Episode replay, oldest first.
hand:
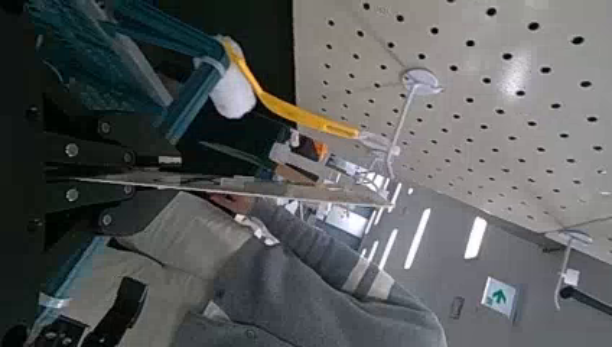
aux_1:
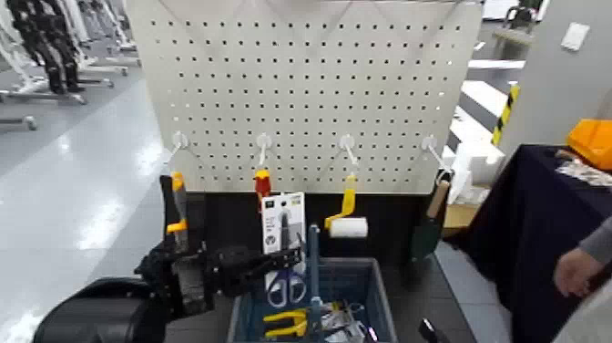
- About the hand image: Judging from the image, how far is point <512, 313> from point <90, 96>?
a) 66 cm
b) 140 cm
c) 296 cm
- c
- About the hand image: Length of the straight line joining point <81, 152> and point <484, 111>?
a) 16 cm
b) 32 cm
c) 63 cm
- b
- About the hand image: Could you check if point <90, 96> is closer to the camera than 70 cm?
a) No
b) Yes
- b
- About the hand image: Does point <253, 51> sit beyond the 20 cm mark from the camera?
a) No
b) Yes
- b
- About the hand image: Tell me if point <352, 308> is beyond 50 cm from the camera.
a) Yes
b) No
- a
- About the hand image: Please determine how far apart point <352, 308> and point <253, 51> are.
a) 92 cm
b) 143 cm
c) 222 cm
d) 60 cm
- d
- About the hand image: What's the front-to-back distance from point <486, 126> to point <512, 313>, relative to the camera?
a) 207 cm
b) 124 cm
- a
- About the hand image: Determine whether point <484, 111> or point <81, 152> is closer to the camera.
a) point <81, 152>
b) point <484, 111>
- a
